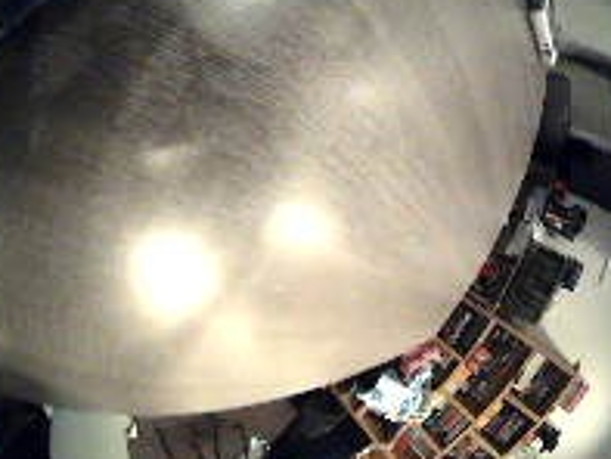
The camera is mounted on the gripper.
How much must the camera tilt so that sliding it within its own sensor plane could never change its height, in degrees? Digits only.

39

